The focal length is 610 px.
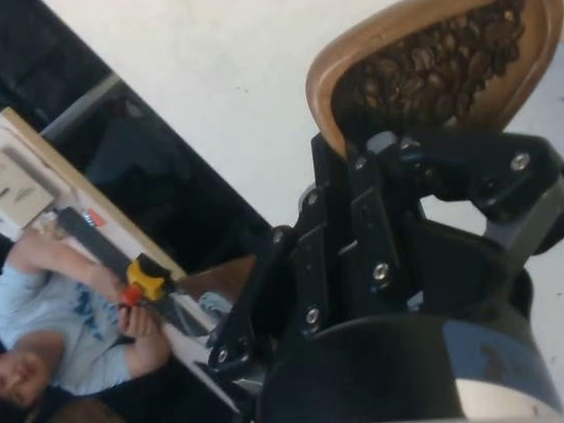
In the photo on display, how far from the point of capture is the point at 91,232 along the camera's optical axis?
1392 mm

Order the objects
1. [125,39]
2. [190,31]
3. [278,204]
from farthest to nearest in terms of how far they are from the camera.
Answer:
1. [278,204]
2. [125,39]
3. [190,31]

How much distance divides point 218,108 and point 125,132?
5.438ft

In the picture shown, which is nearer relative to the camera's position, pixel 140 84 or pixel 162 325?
pixel 140 84

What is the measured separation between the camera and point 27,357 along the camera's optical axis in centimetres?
166.1

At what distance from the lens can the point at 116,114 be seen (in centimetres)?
221.2

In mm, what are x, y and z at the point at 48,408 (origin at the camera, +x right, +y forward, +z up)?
(-1062, 2784, -894)

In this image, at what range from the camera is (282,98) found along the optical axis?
1.858ft

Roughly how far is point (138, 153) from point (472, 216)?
1810 millimetres

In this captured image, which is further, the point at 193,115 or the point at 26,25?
the point at 26,25

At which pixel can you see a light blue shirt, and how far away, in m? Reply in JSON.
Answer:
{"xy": [43, 316], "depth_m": 1.804}

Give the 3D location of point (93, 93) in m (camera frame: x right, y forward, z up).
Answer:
(-0.485, 1.602, 0.303)

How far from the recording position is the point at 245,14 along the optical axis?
0.515 metres

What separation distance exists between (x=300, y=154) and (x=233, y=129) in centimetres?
8.5

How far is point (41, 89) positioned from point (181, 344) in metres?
0.773

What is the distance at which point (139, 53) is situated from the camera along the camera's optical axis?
653 mm

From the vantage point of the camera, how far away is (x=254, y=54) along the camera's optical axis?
1.787ft

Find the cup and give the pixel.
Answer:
(438, 62)

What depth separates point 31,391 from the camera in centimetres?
162.5
